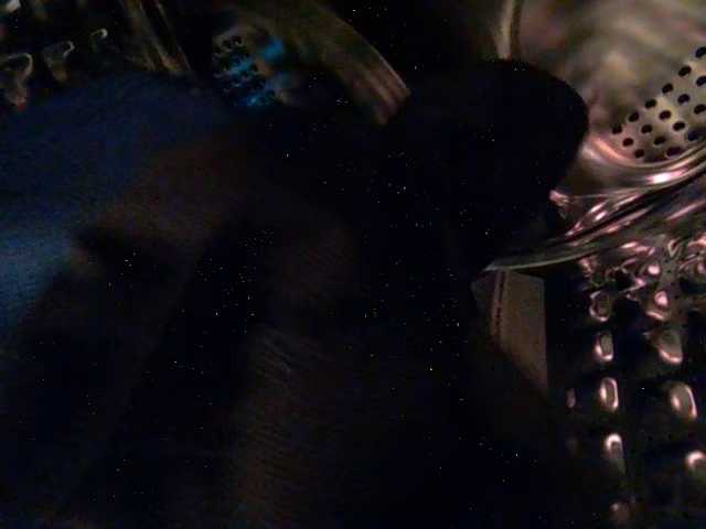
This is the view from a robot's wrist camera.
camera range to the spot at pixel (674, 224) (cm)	30.6
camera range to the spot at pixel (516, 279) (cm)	34.7
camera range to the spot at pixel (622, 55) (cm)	27.9
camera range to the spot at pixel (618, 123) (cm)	30.6
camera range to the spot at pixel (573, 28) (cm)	27.3
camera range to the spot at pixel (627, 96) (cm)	29.4
